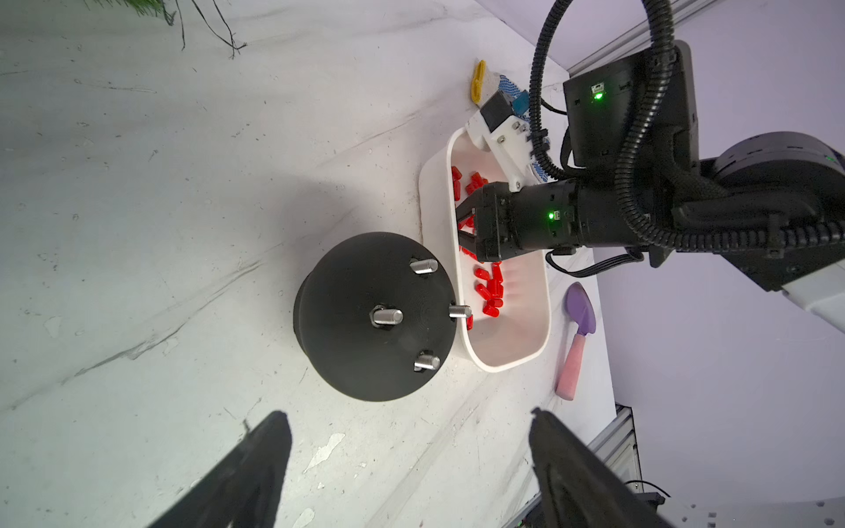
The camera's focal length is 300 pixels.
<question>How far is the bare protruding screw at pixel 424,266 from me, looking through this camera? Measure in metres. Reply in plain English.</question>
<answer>Looks like 0.19 metres.</answer>
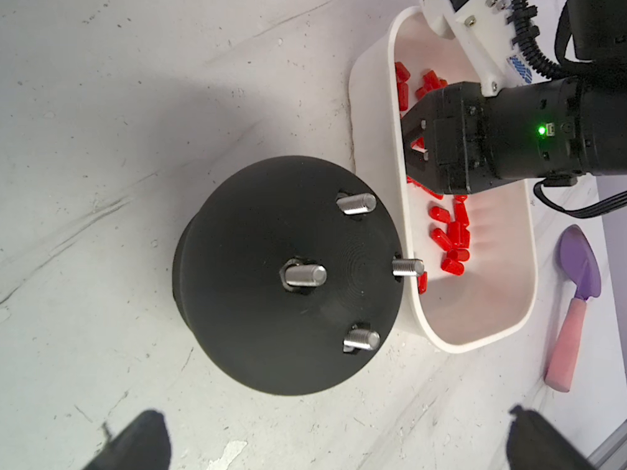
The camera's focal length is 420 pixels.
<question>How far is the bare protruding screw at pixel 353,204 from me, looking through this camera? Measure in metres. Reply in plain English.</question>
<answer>Looks like 0.19 metres.</answer>
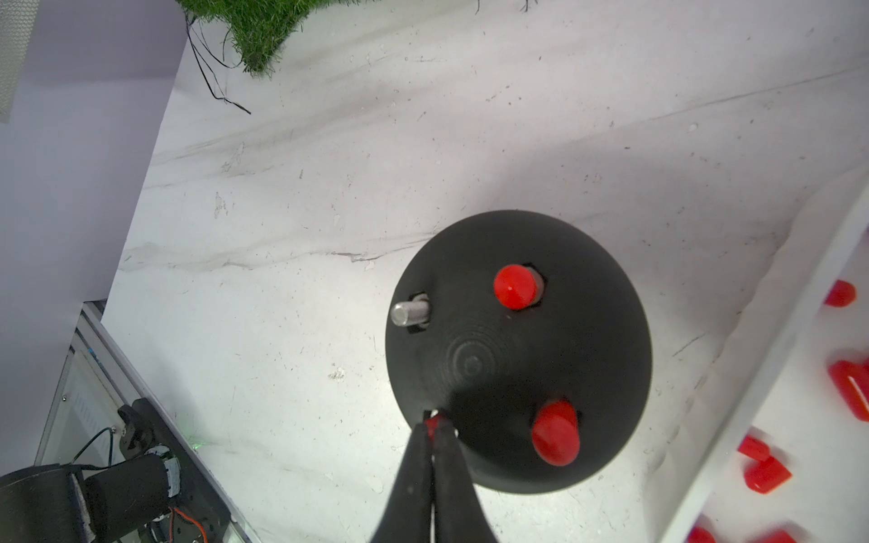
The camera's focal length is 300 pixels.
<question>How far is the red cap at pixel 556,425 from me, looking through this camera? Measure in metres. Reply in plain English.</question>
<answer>Looks like 0.08 metres.</answer>
